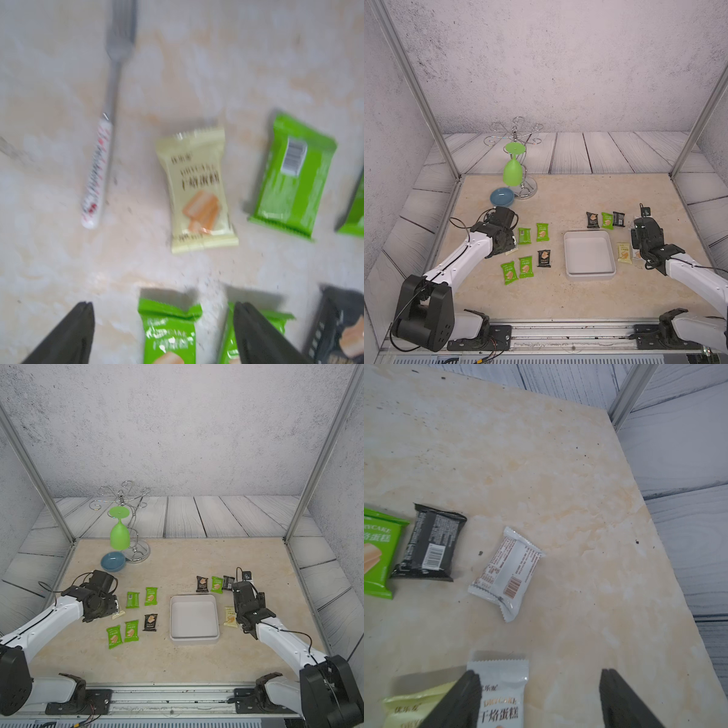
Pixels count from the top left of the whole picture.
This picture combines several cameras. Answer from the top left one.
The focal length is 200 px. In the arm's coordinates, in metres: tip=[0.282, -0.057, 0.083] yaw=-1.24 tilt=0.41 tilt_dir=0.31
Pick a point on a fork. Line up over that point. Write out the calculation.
Fork: pixel (108, 109)
Spot straight below the gripper: (153, 244)
Error right in the picture ≈ -0.035 m
Error up in the picture ≈ 0.105 m
Picture right, in the arm's axes = (cos(yaw), sin(yaw)) = (cos(-1.24), sin(-1.24)) = (0.325, -0.946)
Picture up, in the arm's axes = (-sin(yaw), cos(yaw)) = (0.946, 0.325)
Move = error right × picture right + error up × picture up = -0.035 × (0.325, -0.946) + 0.105 × (0.946, 0.325) = (0.088, 0.067) m
Target = tip + move = (0.282, -0.057) + (0.088, 0.067) = (0.370, 0.010) m
Distance to move = √(0.088² + 0.067²) = 0.111 m
Already lined up (within 0.02 m)? 0.111 ≥ 0.02, so no
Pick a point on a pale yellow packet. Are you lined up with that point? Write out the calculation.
Pale yellow packet: pixel (200, 189)
Spot straight below the gripper: (153, 244)
Error right in the picture ≈ 0.036 m
Error up in the picture ≈ 0.045 m
Picture right, in the arm's axes = (cos(yaw), sin(yaw)) = (cos(-1.24), sin(-1.24)) = (0.325, -0.946)
Picture up, in the arm's axes = (-sin(yaw), cos(yaw)) = (0.946, 0.325)
Move = error right × picture right + error up × picture up = 0.036 × (0.325, -0.946) + 0.045 × (0.946, 0.325) = (0.054, -0.019) m
Target = tip + move = (0.282, -0.057) + (0.054, -0.019) = (0.336, -0.076) m
Distance to move = √(0.054² + (-0.019)²) = 0.057 m
Lined up (within 0.02 m)? 0.057 ≥ 0.02, so no
